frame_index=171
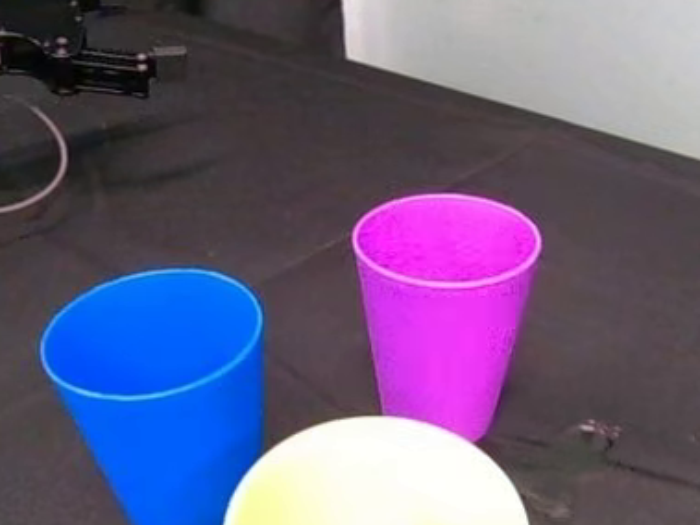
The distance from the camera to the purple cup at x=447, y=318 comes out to 231 mm.
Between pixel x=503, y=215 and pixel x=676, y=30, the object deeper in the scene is pixel x=676, y=30.
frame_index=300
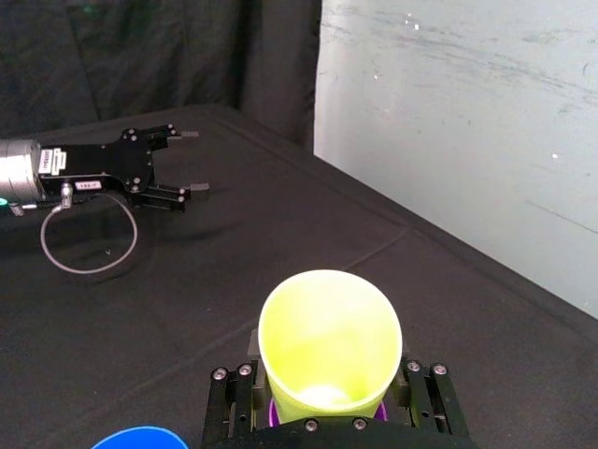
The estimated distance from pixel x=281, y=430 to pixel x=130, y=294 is 300 mm.
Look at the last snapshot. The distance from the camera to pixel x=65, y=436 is 260 mm.
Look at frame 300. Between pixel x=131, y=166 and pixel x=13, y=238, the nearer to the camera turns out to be pixel x=131, y=166.
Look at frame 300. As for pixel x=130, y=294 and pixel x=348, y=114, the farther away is pixel x=348, y=114.
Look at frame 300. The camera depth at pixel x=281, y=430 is 119 mm.
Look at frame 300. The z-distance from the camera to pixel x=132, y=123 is 719 mm.
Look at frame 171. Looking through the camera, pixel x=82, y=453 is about 279 mm away.
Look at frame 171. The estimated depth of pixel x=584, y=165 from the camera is 492 mm.
